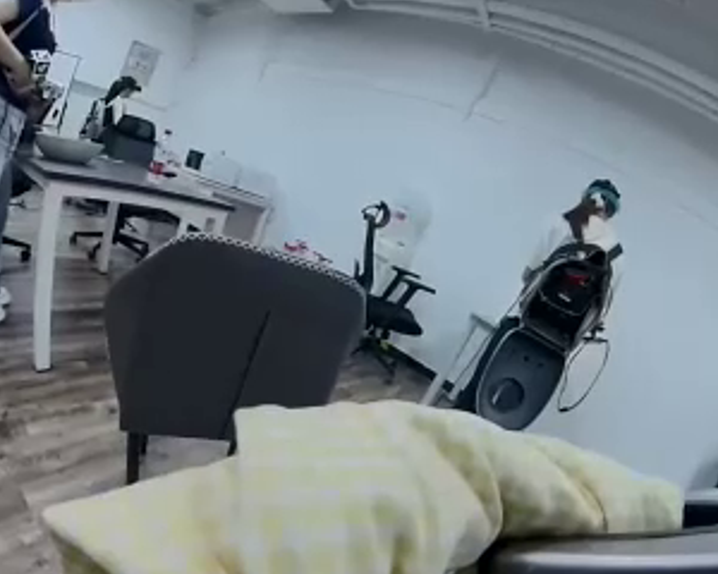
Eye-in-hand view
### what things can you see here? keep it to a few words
chairs, a table, a bowl, yellow checked cloth, people, an open backpack

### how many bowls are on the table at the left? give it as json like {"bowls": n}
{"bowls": 1}

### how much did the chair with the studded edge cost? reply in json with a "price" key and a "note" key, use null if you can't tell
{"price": null, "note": "can't tell the price from a photo"}

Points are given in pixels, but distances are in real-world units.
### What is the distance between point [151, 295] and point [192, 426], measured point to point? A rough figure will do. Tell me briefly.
Roughly 0.3 meters in a straight line.

